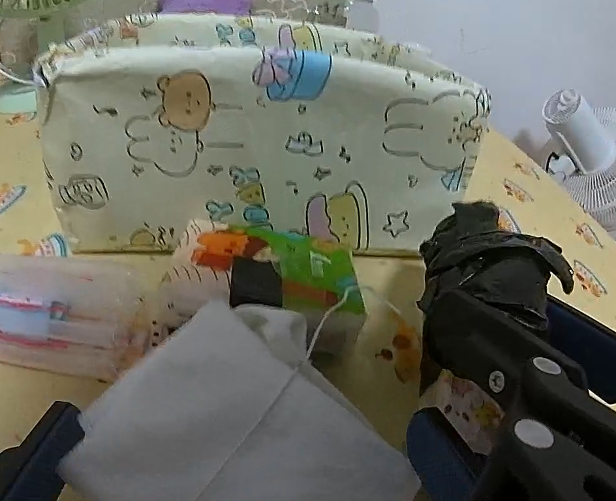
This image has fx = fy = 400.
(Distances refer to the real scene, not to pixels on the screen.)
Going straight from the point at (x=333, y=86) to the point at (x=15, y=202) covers 7.9 inches.
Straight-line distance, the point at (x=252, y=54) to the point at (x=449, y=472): 5.5 inches.
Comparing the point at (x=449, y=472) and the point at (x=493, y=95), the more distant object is the point at (x=493, y=95).
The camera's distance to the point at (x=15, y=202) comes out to 7.9 inches.
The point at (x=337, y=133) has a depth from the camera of 6.3 inches.
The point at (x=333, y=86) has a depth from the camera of 5.7 inches.
